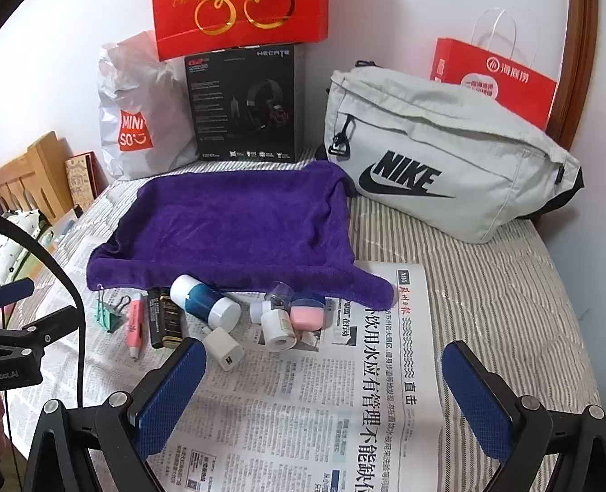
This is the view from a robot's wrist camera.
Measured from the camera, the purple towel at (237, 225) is 39 cm away.
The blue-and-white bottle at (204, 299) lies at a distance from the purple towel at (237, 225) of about 15 cm.
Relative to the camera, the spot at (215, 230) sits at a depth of 38 cm.
